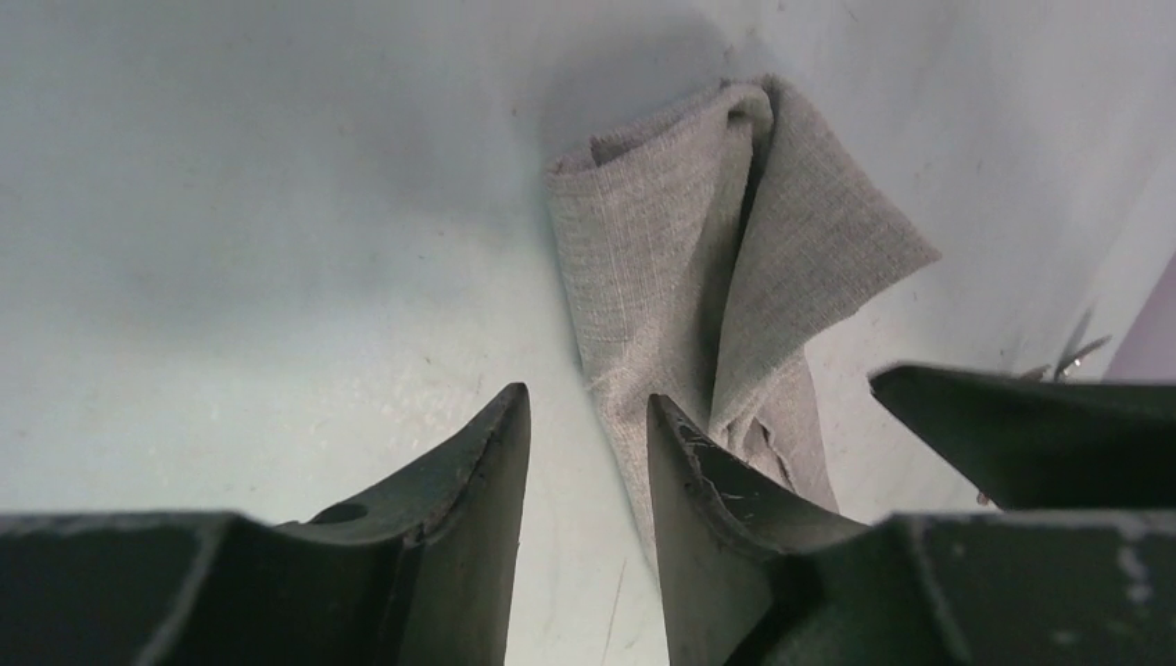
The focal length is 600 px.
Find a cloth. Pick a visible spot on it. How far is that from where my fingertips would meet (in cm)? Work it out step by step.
Where the fingertips would meet: at (584, 406), depth ≈ 14.9 cm
Cloth: at (732, 239), depth ≈ 20.3 cm
Ahead = object depth - fingertip depth = 20.3 - 14.9 = 5.4 cm
Right of the fingertips ≈ 5.0 cm
Down from the fingertips ≈ -5.0 cm
Total distance = √(ahead² + right² + down²) = √(5.4² + 5.0² + (-5.0)²) = 8.9 cm
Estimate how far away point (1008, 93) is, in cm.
30.9
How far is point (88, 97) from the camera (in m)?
0.109
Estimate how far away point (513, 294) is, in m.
0.178
